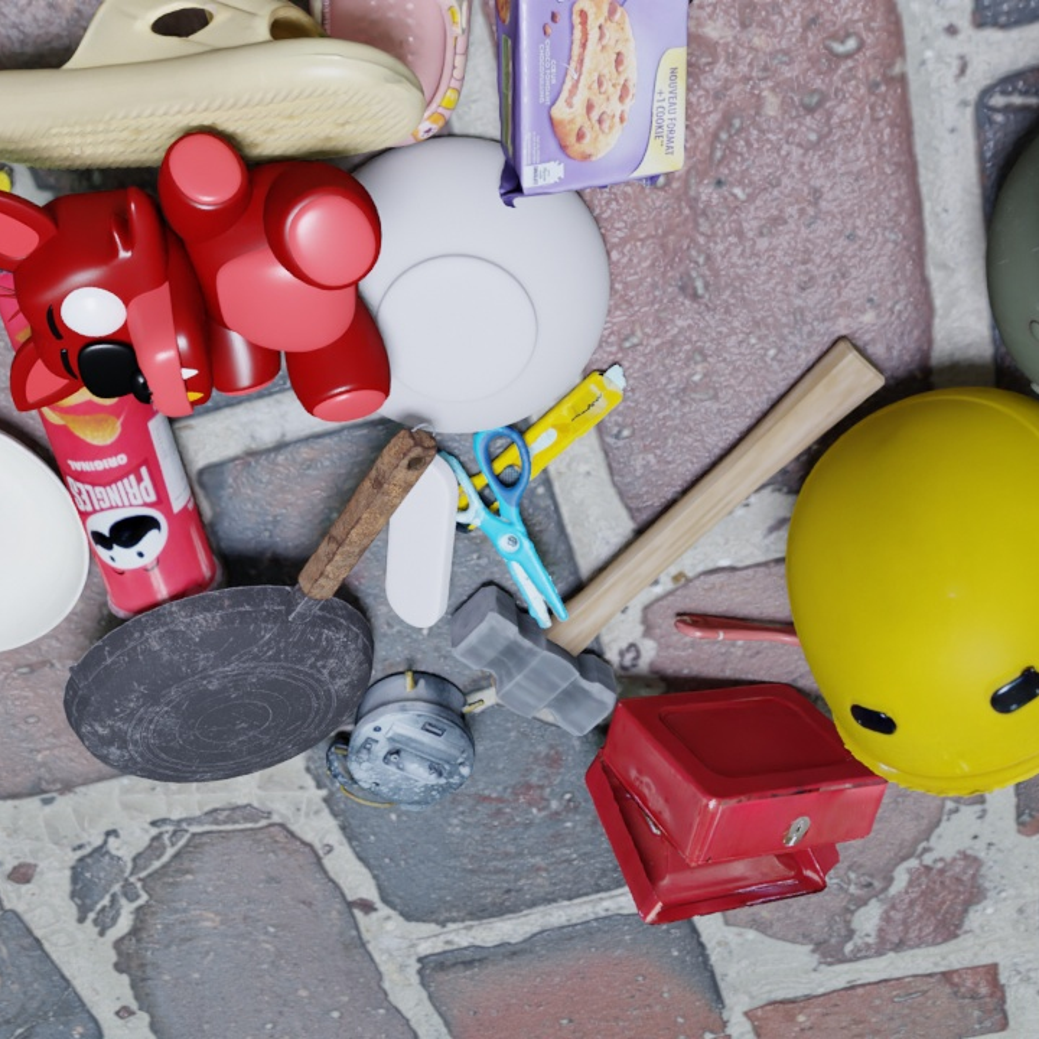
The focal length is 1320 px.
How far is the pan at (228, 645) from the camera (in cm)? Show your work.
Edge pixels: (64, 706), (437, 448)
Real span parallel to the image plane ≈ 28.1 cm
Span in pixels = √((437 - 64)² + (706 - 448)²) = 454 px
Distance = focal length · real span / span in pixels = 1320 · 28.1 / 454 = 81.7 cm
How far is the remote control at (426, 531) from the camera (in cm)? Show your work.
Edge pixels: (437, 454), (419, 629)
Real span parallel to the image plane ≈ 11.2 cm
Span in pixels = √((437 - 419)² + (629 - 454)²) = 176 px
Distance = focal length · real span / span in pixels = 1320 · 11.2 / 176 = 84.0 cm
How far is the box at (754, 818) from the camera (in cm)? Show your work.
Edge pixels: (586, 784), (887, 784)
Real span parallel to the image plane ≈ 20.1 cm
Span in pixels = 887 - 586 = 301 px
Distance = focal length · real span / span in pixels = 1320 · 20.1 / 301 = 88.1 cm
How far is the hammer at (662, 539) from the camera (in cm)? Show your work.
Edge pixels: (470, 712), (864, 356)
Real span parallel to the image plane ≈ 33.9 cm
Span in pixels = √((864 - 470)² + (712 - 356)²) = 531 px
Distance = focal length · real span / span in pixels = 1320 · 33.9 / 531 = 84.3 cm
